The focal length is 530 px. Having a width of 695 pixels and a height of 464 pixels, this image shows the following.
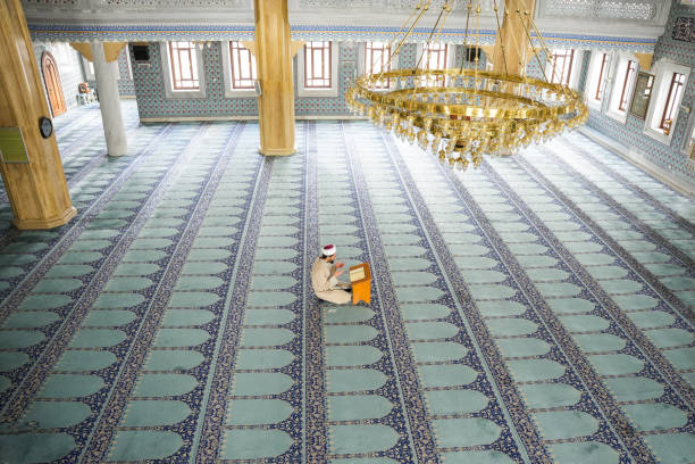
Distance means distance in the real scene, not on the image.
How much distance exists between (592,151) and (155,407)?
29.4ft

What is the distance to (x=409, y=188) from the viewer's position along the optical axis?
796 cm

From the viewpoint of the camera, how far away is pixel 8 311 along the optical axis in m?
4.88

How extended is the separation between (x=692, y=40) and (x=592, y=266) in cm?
473

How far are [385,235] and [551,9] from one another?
501 cm

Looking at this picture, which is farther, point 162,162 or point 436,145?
point 162,162

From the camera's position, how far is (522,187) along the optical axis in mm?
8047

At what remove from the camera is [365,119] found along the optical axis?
40.4 feet

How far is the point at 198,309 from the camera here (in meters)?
4.95

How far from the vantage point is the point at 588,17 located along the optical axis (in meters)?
8.56

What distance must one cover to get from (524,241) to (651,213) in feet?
7.35

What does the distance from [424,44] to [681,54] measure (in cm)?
479

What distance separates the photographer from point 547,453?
3.46 m

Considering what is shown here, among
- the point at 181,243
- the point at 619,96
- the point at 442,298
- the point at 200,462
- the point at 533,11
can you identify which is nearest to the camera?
the point at 200,462

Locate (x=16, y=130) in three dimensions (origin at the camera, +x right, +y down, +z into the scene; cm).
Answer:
(-376, -116, 604)

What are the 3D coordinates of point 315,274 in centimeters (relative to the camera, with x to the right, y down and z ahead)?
(-30, 39, 489)

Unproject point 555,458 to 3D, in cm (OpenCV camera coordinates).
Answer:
(134, 146, 342)

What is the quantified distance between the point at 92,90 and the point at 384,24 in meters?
8.87

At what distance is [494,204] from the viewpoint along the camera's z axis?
7402 mm

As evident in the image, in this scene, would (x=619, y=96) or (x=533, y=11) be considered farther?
(x=619, y=96)

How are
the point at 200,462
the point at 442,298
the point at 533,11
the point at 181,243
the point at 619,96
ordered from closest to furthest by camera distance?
the point at 200,462, the point at 442,298, the point at 181,243, the point at 533,11, the point at 619,96

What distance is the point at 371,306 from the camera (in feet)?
16.5

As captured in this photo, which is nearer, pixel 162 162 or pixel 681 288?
pixel 681 288
